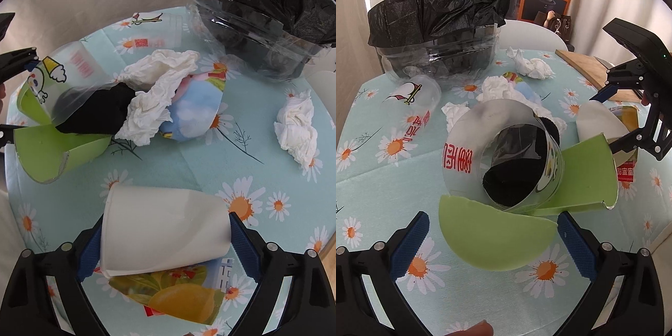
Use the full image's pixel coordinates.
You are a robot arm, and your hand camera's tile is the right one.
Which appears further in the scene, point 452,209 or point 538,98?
point 538,98

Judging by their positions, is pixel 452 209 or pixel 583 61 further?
pixel 583 61

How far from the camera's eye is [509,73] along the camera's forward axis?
0.20 meters

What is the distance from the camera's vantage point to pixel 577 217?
167mm

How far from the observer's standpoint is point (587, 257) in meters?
0.07

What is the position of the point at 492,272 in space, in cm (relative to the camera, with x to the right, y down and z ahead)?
(-0.9, 10.1, 13.0)

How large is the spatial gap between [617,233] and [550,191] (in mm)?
152

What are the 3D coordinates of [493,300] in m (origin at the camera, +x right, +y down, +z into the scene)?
(-0.008, 0.130, 0.115)

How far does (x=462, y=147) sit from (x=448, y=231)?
6.8cm

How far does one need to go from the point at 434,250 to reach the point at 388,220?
0.207 ft

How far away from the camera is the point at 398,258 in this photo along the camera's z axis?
58mm

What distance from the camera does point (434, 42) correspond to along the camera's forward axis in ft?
0.46

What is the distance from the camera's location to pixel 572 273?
5.34 inches

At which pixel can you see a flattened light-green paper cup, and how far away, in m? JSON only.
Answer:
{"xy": [495, 243], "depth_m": 0.071}

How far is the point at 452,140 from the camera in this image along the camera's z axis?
11.0 cm

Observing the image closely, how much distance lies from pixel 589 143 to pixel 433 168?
0.17 metres

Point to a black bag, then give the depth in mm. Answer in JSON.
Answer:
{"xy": [439, 39], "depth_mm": 136}

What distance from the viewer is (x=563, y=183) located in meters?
0.14

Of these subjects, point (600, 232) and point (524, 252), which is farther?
point (600, 232)

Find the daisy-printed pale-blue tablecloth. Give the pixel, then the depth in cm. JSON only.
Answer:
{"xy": [363, 186], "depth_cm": 14.6}
